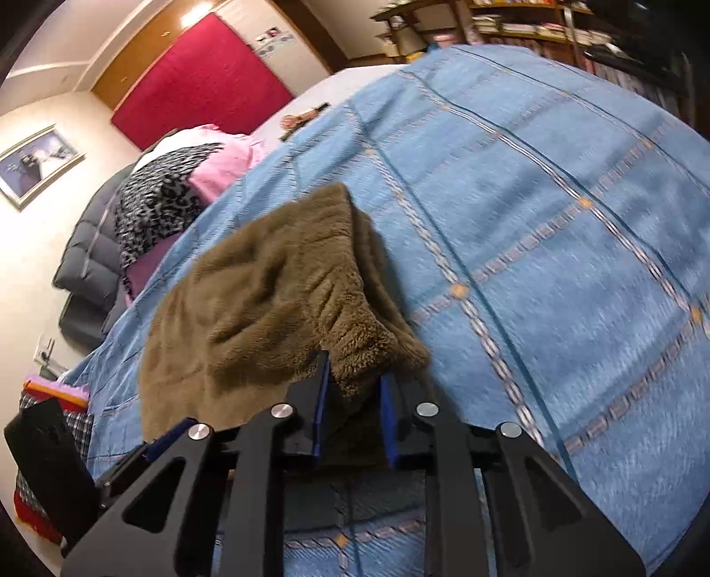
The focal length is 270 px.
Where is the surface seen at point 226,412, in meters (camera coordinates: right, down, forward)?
(-0.082, 0.079, 0.152)

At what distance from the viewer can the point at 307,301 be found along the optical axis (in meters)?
0.141

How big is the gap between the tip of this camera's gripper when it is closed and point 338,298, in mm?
34

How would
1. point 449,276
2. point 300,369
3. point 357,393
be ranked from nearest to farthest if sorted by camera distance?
1. point 357,393
2. point 300,369
3. point 449,276

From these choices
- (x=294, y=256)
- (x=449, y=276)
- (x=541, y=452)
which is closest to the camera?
(x=541, y=452)

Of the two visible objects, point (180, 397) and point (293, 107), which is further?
point (293, 107)

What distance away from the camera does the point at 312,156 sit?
0.396m

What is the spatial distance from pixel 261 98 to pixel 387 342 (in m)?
3.345

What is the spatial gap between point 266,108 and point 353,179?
306.6 centimetres

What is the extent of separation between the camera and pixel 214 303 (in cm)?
18.4

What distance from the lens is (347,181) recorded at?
326mm

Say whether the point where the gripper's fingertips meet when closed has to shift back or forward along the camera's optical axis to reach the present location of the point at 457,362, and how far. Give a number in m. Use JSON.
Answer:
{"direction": "forward", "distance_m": 0.026}

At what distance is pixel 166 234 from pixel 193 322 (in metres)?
0.845

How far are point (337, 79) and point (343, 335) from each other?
224.2 cm

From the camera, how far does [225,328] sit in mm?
163

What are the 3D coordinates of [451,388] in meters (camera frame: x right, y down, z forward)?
(0.059, 0.058, 0.149)

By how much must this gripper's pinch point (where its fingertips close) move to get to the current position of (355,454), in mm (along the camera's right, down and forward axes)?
(1, 56, 6)

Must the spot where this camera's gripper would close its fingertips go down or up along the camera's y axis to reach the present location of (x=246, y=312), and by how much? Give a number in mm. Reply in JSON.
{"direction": "up", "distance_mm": 23}

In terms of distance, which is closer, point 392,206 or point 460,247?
point 460,247

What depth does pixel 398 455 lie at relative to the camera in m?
0.063

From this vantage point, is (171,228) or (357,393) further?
(171,228)

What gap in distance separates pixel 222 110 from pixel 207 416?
3.347 m

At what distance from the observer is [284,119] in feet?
3.980

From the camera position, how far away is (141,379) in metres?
0.236

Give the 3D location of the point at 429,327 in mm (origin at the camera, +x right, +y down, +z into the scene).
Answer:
(52, 24, 178)

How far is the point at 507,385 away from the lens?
0.425 ft
